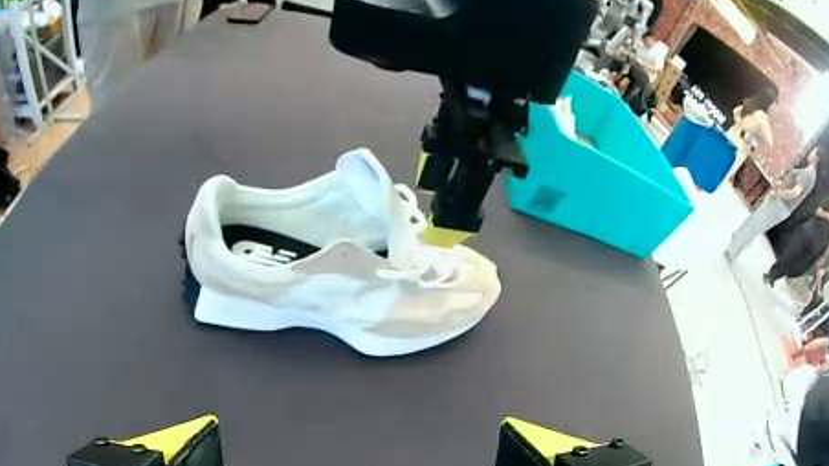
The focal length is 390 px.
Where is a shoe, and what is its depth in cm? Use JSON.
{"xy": [325, 254], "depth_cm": 25.6}
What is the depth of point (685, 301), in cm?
151.6
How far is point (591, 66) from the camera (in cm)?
346.8
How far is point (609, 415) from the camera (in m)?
0.361
